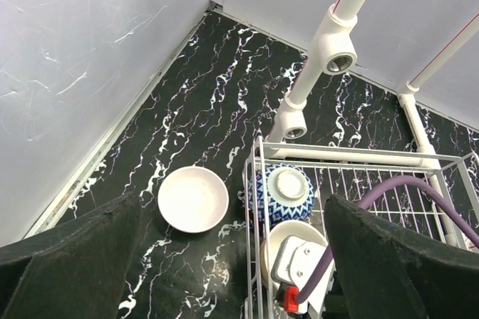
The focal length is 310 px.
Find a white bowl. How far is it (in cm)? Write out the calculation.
Position in the image: (193, 199)
Edge pixels: (157, 199), (228, 199)
Apparent size = 228 - 157 = 71 px
Real size: about 11.1 cm
Depth = focal length * real size / apparent size = 310 * 11.1 / 71 = 48.5 cm
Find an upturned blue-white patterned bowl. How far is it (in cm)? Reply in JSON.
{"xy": [284, 194], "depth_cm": 46.7}
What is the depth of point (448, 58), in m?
0.628
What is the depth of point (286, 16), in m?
0.740
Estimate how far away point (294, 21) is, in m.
0.742
